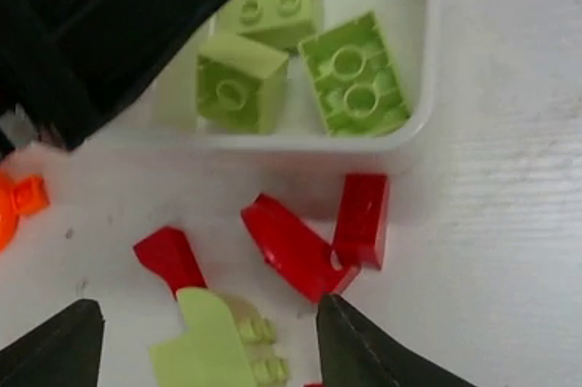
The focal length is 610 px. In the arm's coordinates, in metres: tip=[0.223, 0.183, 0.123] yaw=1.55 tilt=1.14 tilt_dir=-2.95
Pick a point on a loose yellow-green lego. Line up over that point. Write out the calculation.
Loose yellow-green lego: at (210, 358)
Going straight down, the gripper lands at: (328, 330)
Offset right in the image ≈ -0.036 m
Offset up in the image ≈ -0.011 m
Image right, in the arm's axes = (cos(yaw), sin(yaw)) = (cos(1.55), sin(1.55)) = (0.021, 1.000)
Image up, in the arm's axes = (-sin(yaw), cos(yaw)) = (-1.000, 0.021)
Move = offset right · image right + offset up · image up = -0.036 · (0.021, 1.000) + (-0.011) · (-1.000, 0.021) = (0.010, -0.036) m
Target = tip + move = (0.223, 0.183) + (0.010, -0.036) = (0.233, 0.147) m
Length of the move = √(0.010² + (-0.036)²) = 0.037 m
Lined up before moving (within 0.02 m)? 0.037 ≥ 0.02, so no
